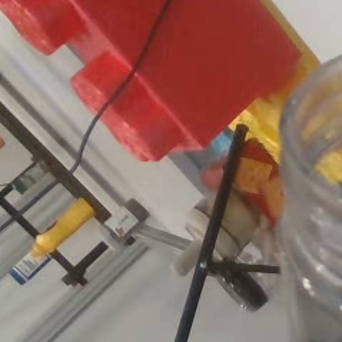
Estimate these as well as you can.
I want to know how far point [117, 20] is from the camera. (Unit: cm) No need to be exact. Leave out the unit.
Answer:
85
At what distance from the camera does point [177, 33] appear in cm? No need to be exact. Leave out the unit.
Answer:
86
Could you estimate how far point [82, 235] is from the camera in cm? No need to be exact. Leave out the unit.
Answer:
260
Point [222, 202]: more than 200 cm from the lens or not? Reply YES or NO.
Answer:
NO.
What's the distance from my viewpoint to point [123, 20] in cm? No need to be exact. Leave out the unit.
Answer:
85
